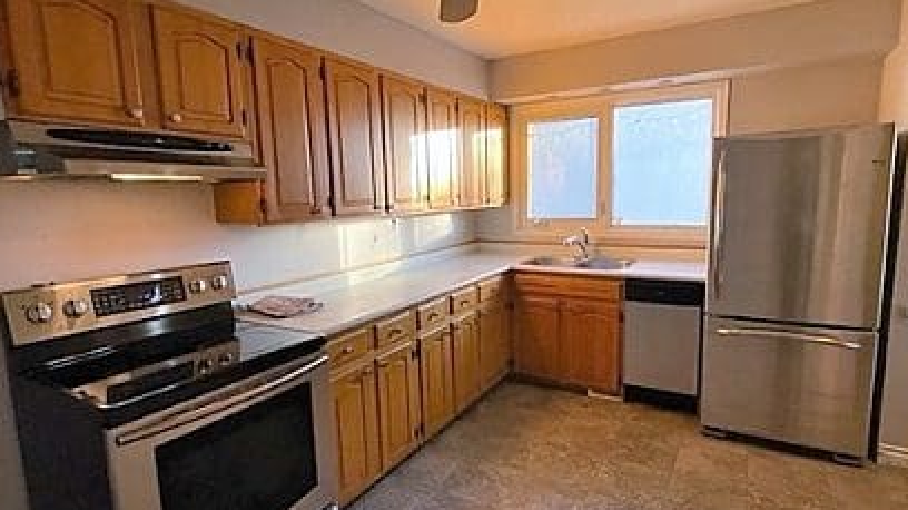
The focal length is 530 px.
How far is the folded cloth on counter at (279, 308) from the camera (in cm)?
252.0
